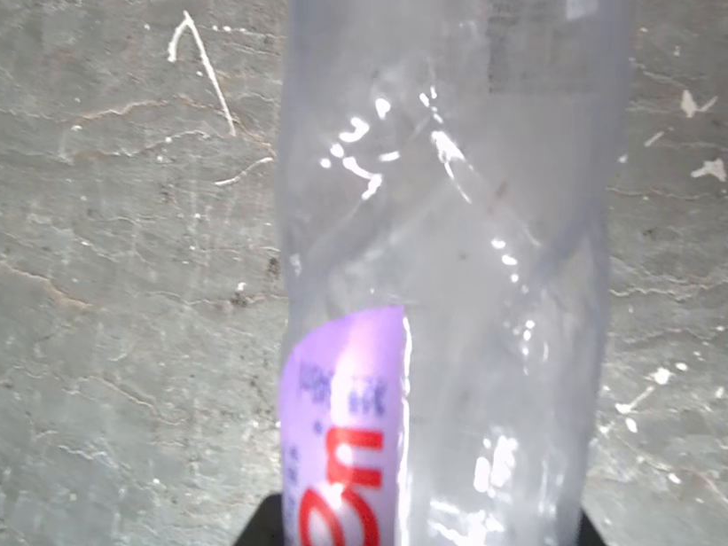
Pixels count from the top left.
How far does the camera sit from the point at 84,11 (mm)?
329 millimeters
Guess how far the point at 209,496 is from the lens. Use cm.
29.7 centimeters
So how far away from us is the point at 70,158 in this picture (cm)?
33.3 centimeters
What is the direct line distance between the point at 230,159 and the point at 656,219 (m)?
0.193 meters
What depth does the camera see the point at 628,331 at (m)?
0.218 meters
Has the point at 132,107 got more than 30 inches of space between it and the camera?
no
